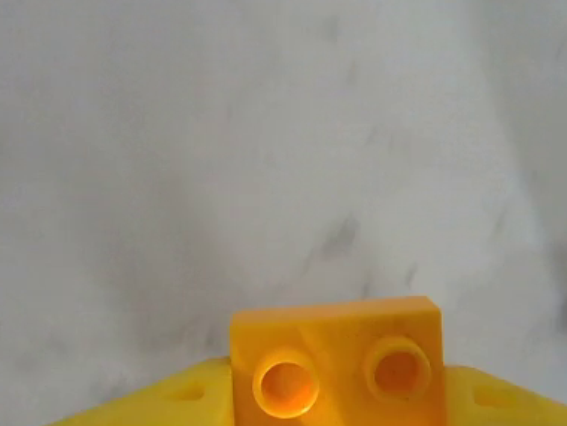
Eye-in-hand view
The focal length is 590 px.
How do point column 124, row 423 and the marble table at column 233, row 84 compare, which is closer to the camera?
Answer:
Point column 124, row 423.
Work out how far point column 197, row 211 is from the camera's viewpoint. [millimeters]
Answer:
187 millimeters.
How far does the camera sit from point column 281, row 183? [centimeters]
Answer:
19.1 centimeters.
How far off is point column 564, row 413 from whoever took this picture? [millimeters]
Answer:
73 millimeters.
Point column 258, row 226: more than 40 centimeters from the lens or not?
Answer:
Nope.
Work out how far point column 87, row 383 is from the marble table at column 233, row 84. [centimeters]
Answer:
10.2 centimeters.
